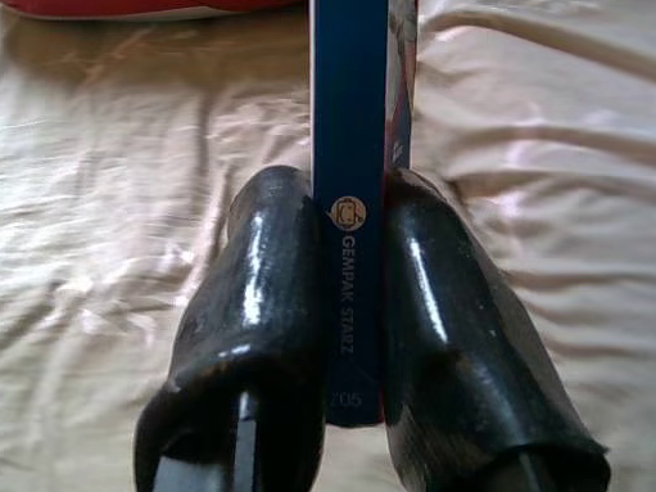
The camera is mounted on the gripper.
Find the depth of the point at (63, 251).
Looking through the camera, the point at (63, 251) is about 0.475 m away.
Need to know how much deeper the point at (8, 9) is than the point at (357, 216).
The point at (8, 9) is farther from the camera than the point at (357, 216) by 0.596 m.
Please compare the point at (259, 118) and the point at (655, 111) and say which is nearer to the camera.
Of the point at (259, 118) and the point at (655, 111), the lower depth value goes to the point at (655, 111).
Distance of the point at (37, 479) relative to the point at (8, 9)?
The actual distance between the point at (8, 9) and the point at (37, 479) is close to 0.606 m.
